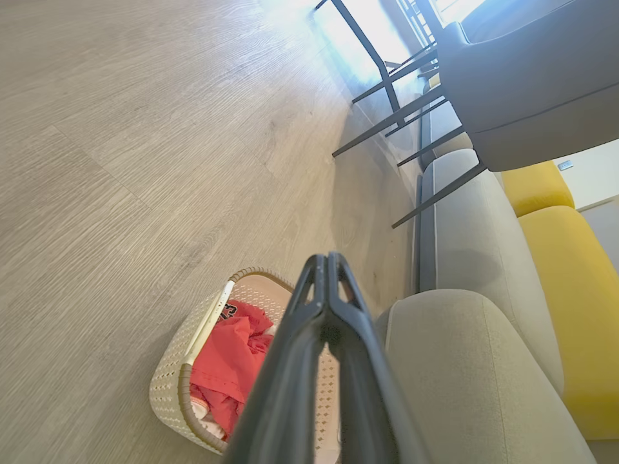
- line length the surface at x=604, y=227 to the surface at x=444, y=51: 1913 mm
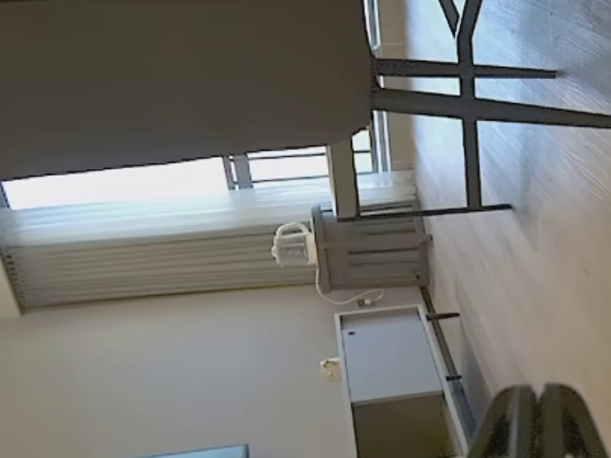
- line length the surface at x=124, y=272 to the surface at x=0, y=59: 3139 mm
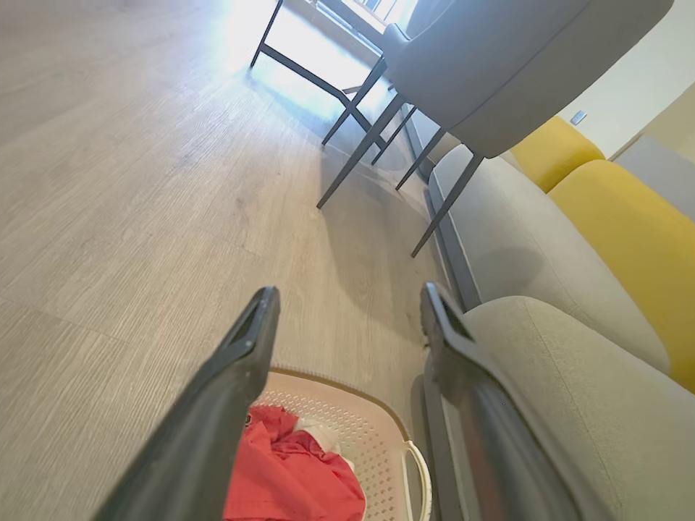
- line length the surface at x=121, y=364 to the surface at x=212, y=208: 436 mm
